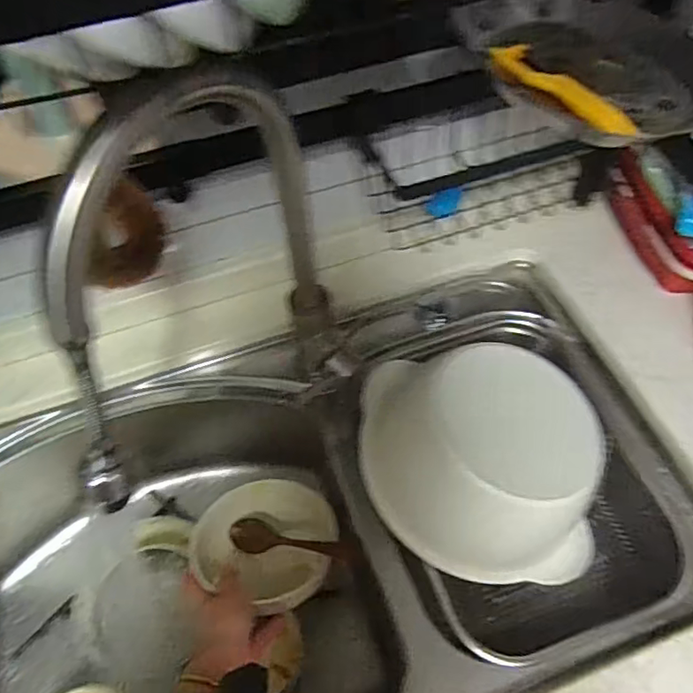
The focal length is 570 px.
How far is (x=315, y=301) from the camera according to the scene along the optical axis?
56.1 centimetres

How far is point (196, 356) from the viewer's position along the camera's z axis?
65.5 cm

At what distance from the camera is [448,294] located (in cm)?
68.3

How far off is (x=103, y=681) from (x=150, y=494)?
215 millimetres

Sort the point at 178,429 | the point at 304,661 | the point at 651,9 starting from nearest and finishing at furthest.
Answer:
1. the point at 651,9
2. the point at 304,661
3. the point at 178,429

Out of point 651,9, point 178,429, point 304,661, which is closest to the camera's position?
point 651,9

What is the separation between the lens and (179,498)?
771 millimetres

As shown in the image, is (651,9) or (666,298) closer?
(651,9)

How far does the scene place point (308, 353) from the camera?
598 millimetres

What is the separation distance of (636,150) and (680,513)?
367 millimetres

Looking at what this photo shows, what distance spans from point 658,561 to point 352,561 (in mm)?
326

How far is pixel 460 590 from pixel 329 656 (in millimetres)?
182

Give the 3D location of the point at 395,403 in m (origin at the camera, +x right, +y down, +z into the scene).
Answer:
(0.051, 0.060, 0.597)

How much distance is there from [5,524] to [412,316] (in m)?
0.542

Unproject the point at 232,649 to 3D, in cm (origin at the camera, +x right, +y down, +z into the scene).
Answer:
(-9.3, 24.5, 46.1)

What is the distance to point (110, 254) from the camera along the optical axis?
47.5 centimetres

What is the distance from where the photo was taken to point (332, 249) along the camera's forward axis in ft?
2.157

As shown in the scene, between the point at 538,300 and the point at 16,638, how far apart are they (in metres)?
0.751

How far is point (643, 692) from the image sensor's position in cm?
44.6

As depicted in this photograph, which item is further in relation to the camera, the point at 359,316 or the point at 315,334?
the point at 359,316

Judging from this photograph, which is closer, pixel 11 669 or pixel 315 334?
pixel 315 334

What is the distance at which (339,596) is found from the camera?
0.665 m

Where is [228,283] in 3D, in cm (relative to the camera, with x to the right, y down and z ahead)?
(-13.7, -7.4, 66.4)
